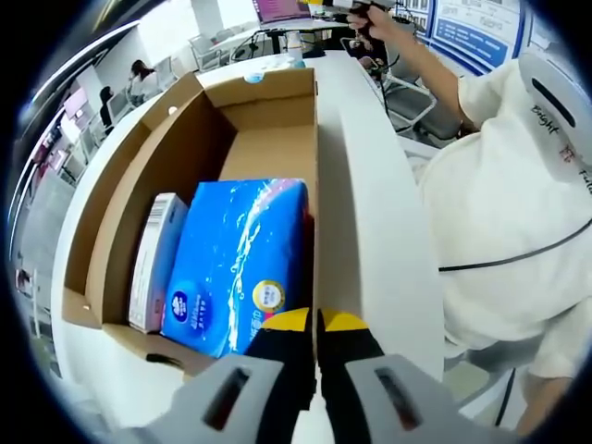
### Tell me which of the open shoe box located at x=277, y=139 and the table located at x=371, y=213 sits nearer to the lens.
[A] the open shoe box [B] the table
[B] the table

### Report the depth difference of pixel x=349, y=62 with respect to the blue tissue pack located at x=242, y=264.
[A] 15.4 cm [B] 31.7 cm [C] 7.5 cm [D] 3.7 cm
[B] 31.7 cm

### How far back from the lens is pixel x=203, y=274?
[A] 5.2 cm [B] 11.2 cm
[B] 11.2 cm

### Figure out whether pixel x=355, y=319 or pixel x=252, y=187 is nearer the camera.
[A] pixel x=252, y=187 [B] pixel x=355, y=319
[B] pixel x=355, y=319

### I'd like to know which is nearer the camera: pixel x=413, y=284 or pixel x=411, y=153.
[A] pixel x=411, y=153 [B] pixel x=413, y=284
[B] pixel x=413, y=284

### Pixel x=427, y=352 is less than 5.8 cm from camera, true?
[A] Yes [B] No
[B] No

### I'd like to know the distance between pixel x=203, y=274 and the open shoe box located at x=277, y=139.
[A] 46.7 cm [B] 20.5 cm [C] 31.0 cm
[B] 20.5 cm

### Please estimate how far the table located at x=371, y=213 lies from pixel x=411, y=153.
[A] 99.6 cm [B] 197.4 cm [C] 25.3 cm [D] 50.2 cm
[C] 25.3 cm

